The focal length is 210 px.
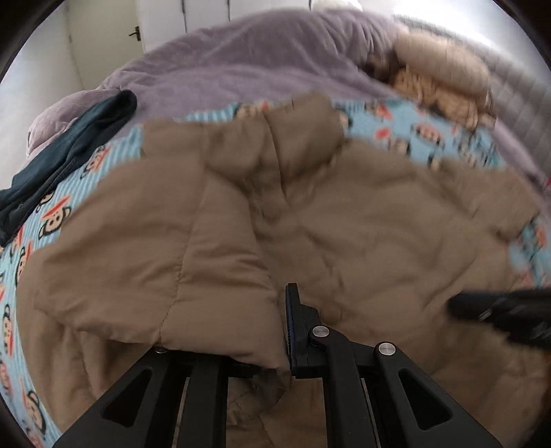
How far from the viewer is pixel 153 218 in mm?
101

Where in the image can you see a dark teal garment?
(69, 148)

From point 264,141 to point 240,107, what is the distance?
205 millimetres

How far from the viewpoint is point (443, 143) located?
0.307 meters

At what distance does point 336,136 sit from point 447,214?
0.514 feet

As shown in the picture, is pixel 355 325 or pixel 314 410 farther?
pixel 355 325

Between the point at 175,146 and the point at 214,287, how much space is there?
142 millimetres

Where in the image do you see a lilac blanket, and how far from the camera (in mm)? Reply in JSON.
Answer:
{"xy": [258, 62], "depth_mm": 489}

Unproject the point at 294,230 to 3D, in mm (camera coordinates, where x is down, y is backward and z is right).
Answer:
(-4, -171, 14)

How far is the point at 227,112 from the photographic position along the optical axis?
1.022 feet

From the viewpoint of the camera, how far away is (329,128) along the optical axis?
0.650 ft

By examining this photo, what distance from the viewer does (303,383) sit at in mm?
97

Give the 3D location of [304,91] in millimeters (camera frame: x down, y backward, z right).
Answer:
(-323, -397, 64)

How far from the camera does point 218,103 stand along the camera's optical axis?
34.1 centimetres

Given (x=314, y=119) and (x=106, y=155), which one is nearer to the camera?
(x=314, y=119)

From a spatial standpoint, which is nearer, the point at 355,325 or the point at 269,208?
the point at 355,325

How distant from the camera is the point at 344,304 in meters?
0.141

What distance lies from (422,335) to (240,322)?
14.0cm

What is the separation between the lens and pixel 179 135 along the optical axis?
0.550 ft
